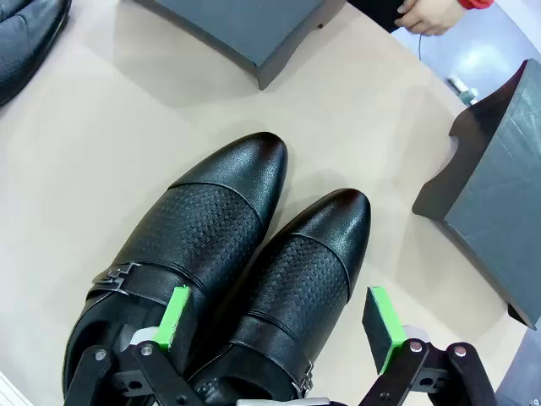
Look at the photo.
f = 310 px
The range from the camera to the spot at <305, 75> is 29.5 cm.
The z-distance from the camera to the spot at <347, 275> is 22.5 cm.
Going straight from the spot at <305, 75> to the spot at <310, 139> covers 7.2 cm.
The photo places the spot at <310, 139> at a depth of 28.4 cm.
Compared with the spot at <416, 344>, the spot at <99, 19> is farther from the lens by 16.7 cm.
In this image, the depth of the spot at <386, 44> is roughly 32.3 cm.
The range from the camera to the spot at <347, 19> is 31.9 cm.
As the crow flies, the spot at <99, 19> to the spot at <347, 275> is 37.4 cm.
